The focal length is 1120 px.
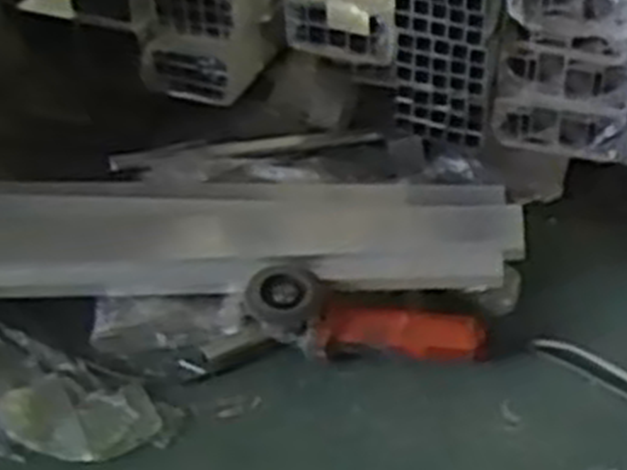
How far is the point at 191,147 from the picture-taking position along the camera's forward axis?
1614 millimetres

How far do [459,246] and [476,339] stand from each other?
0.11 m

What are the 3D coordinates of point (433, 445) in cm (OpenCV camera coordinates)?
(13.5, 23.6, 124.0)

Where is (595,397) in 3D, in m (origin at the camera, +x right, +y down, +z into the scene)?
(0.330, 0.190, 1.283)

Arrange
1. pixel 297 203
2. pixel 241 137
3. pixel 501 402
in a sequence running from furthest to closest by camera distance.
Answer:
pixel 241 137
pixel 297 203
pixel 501 402

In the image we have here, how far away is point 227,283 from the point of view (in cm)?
137.4

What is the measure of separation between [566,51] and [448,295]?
0.37 m

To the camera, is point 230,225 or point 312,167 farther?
point 312,167

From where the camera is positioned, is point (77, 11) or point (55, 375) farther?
point (77, 11)

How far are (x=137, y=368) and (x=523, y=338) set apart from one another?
1.552ft

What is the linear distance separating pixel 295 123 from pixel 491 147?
1.010 ft

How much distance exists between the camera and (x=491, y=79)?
4.793 ft

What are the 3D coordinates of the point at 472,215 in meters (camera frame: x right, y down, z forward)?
(0.195, -0.024, 1.357)

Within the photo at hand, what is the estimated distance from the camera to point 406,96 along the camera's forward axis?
4.990ft

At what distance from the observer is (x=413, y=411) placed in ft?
4.18

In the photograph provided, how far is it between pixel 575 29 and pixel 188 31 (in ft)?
1.85

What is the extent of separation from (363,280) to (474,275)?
0.433 ft

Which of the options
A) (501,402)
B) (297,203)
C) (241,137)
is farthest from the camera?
(241,137)

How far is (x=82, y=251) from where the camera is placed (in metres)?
1.43

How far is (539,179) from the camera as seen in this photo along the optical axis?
156.2 centimetres

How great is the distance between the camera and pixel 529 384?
4.268 ft

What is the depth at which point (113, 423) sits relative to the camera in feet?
4.22

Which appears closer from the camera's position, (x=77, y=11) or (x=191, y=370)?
(x=191, y=370)
